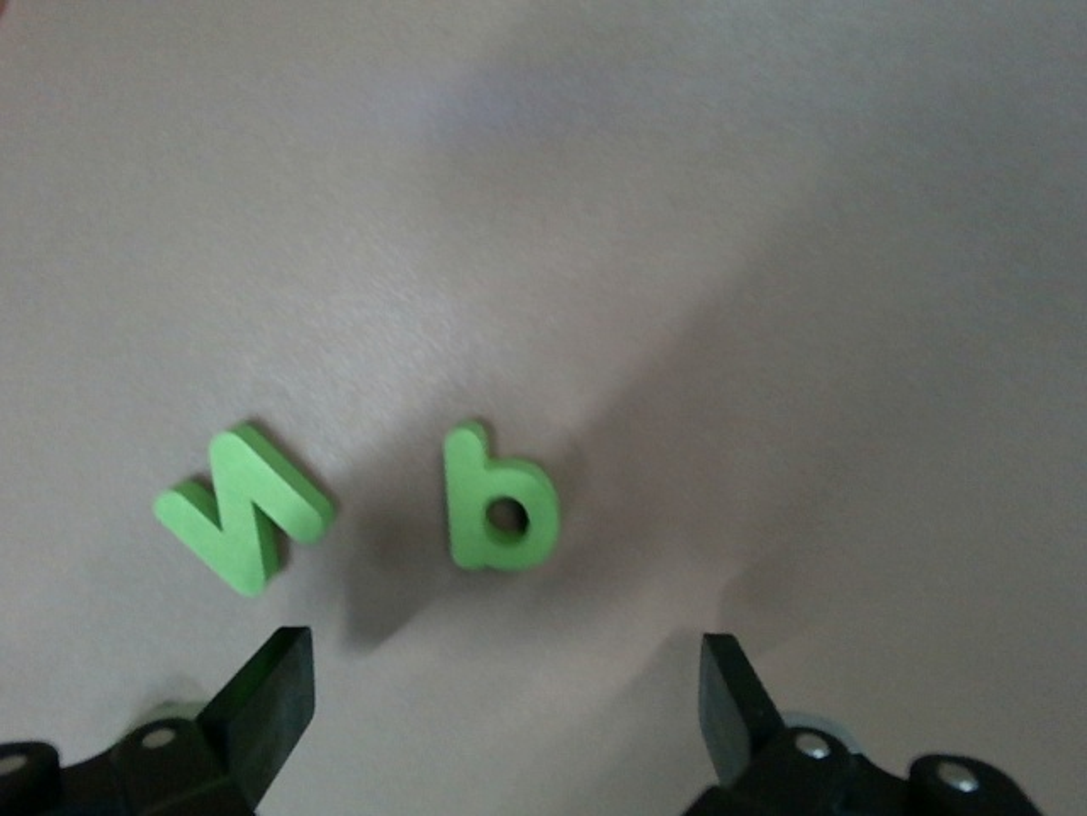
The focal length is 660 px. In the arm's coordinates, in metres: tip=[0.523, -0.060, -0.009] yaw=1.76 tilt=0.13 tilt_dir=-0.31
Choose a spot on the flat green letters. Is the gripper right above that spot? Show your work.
Flat green letters: at (498, 498)
Going straight down, the gripper lands at: (507, 664)
Error right in the picture ~ -0.001 m
Error up in the picture ~ 0.044 m
Picture right, in the arm's axes = (cos(yaw), sin(yaw)) = (cos(1.76), sin(1.76)) = (-0.188, 0.982)
Picture up, in the arm's axes = (-sin(yaw), cos(yaw)) = (-0.982, -0.188)
Move = error right * picture right + error up * picture up = -0.001 * (-0.188, 0.982) + 0.044 * (-0.982, -0.188) = (-0.043, -0.009) m
New position = tip + move = (0.523, -0.060) + (-0.043, -0.009) = (0.480, -0.069) m
Distance to move = sqrt((-0.043)**2 + (-0.009)**2) = 0.044 m
Lined up (within 0.02 m)? 0.044 >= 0.02, so no
